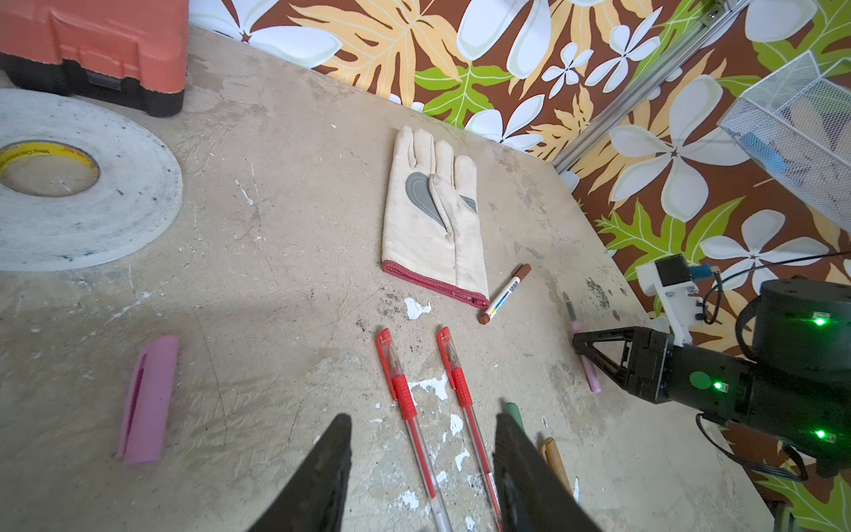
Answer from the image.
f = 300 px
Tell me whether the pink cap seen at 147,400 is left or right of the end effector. left
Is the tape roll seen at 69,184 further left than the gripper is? yes
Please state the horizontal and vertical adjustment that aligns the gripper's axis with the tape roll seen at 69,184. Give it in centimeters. left 21.0 centimeters; up 4.7 centimeters
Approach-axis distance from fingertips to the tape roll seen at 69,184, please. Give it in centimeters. 12.0 centimeters
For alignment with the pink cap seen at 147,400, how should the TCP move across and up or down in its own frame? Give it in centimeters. left 13.5 centimeters; down 3.5 centimeters
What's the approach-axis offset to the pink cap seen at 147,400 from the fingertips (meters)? 0.043 meters
